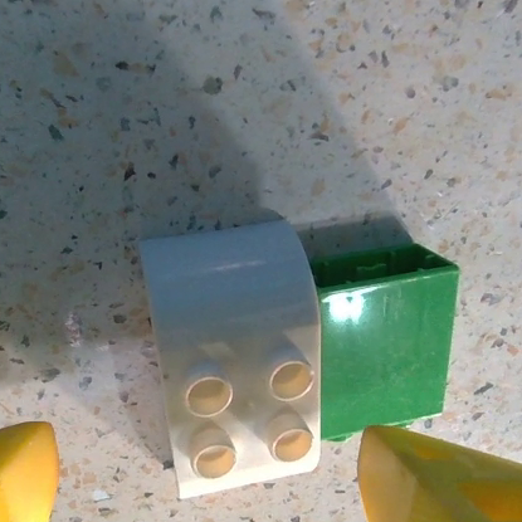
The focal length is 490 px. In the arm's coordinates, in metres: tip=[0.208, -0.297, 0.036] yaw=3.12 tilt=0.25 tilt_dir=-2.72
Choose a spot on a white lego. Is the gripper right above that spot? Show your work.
White lego: pixel (232, 347)
Spot straight below the gripper: (203, 440)
Gap right in the image ≈ 0.006 m
Gap up in the image ≈ 0.018 m
Image right, in the arm's axes = (cos(yaw), sin(yaw)) = (cos(3.12), sin(3.12)) = (-1.000, 0.022)
Image up, in the arm's axes = (-sin(yaw), cos(yaw)) = (-0.022, -1.000)
Move = gap right · image right + gap up · image up = 0.006 · (-1.000, 0.022) + 0.018 · (-0.022, -1.000) = (-0.006, -0.018) m
Goal = tip + move = (0.208, -0.297) + (-0.006, -0.018) = (0.202, -0.315) m
Distance to move = √((-0.006)² + (-0.018)²) = 0.019 m
Lined up (within 0.02 m)? 0.019 < 0.02, so yes
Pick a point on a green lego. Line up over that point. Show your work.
Green lego: pixel (385, 341)
Spot straight below the gripper: (203, 440)
Gap right in the image ≈ 0.041 m
Gap up in the image ≈ 0.014 m
Image right, in the arm's axes = (cos(yaw), sin(yaw)) = (cos(3.12), sin(3.12)) = (-1.000, 0.022)
Image up, in the arm's axes = (-sin(yaw), cos(yaw)) = (-0.022, -1.000)
Move = gap right · image right + gap up · image up = 0.041 · (-1.000, 0.022) + 0.014 · (-0.022, -1.000) = (-0.041, -0.013) m
Goal = tip + move = (0.208, -0.297) + (-0.041, -0.013) = (0.167, -0.310) m
Distance to move = √((-0.041)² + (-0.013)²) = 0.043 m
Already lined up (within 0.02 m)? 0.043 ≥ 0.02, so no
